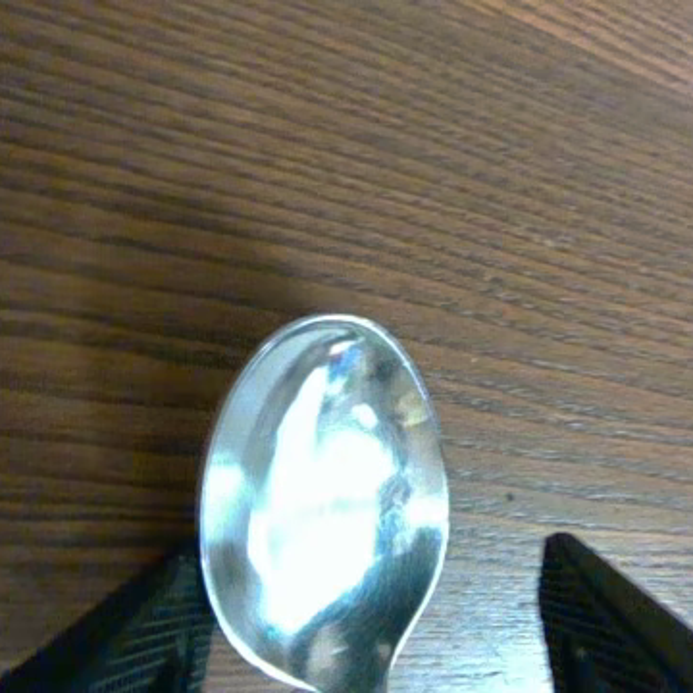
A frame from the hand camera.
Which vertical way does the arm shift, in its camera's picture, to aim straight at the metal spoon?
up
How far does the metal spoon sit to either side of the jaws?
left by 0.007 metres
